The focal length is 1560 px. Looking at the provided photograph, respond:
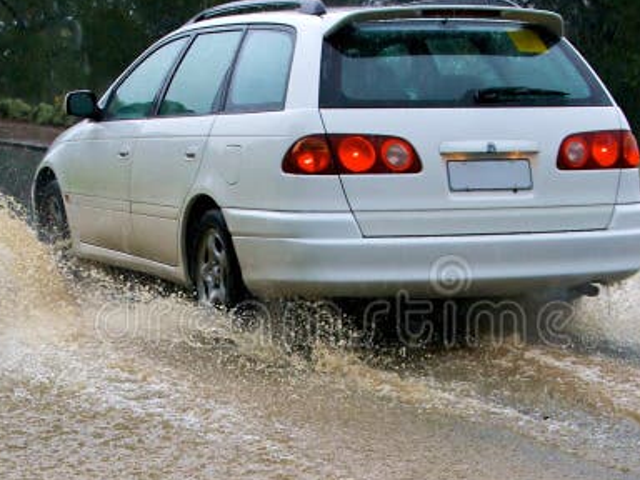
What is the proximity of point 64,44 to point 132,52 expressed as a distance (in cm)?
1190

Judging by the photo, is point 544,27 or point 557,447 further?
point 544,27

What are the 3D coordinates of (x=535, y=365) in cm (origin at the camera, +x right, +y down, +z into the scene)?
(99, 58, 712)

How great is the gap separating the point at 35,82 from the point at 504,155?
61.1 metres

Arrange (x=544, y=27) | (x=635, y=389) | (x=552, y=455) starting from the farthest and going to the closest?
1. (x=544, y=27)
2. (x=635, y=389)
3. (x=552, y=455)

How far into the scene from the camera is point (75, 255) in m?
10.1

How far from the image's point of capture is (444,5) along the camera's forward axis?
25.5 feet

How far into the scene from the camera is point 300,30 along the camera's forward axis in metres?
7.69

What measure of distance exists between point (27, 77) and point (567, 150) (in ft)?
199

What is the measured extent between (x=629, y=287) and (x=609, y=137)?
1.87m

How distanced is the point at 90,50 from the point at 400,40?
54.7 m

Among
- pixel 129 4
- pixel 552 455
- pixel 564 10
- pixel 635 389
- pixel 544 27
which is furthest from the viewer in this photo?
pixel 129 4

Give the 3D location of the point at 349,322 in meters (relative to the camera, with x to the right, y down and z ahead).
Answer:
(0.15, 0.43, 8.05)

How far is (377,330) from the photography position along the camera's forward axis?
26.6 ft

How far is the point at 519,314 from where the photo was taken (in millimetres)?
8388

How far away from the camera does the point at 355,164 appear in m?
7.14

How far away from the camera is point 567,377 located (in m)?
6.83

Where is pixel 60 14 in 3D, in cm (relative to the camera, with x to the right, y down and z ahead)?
(-989, -861, 5996)

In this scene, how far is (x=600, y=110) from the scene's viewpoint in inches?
303

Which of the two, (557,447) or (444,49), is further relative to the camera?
(444,49)

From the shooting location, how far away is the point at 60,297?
29.9 feet

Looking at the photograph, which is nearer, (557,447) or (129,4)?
(557,447)

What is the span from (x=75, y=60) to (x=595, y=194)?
6108 cm
